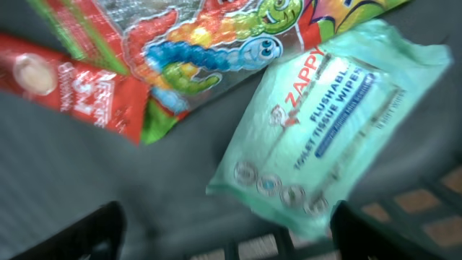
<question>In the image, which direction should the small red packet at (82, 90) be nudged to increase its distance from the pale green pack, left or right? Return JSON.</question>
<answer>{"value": "left"}</answer>
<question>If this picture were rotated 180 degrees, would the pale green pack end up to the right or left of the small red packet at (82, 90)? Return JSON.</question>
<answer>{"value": "left"}</answer>
